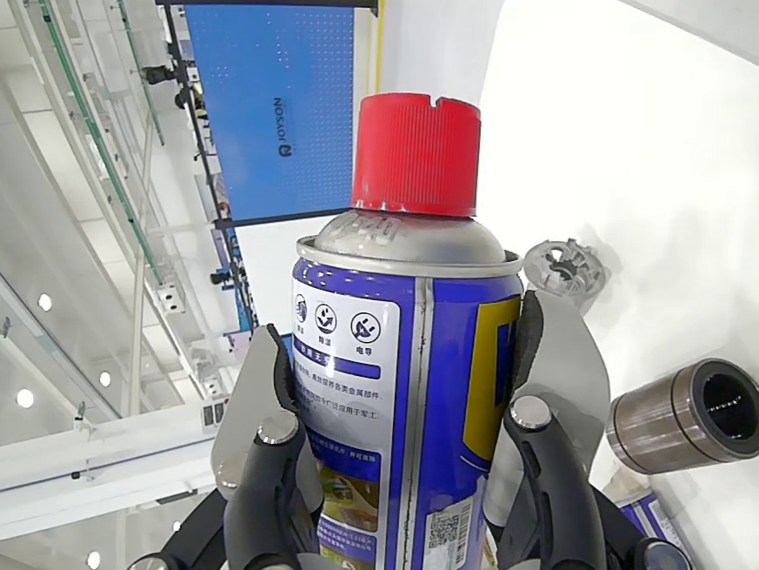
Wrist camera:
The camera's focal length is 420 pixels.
### Looking at the red ribbed cap, how wide is it (cm)? Digits only.
3.0

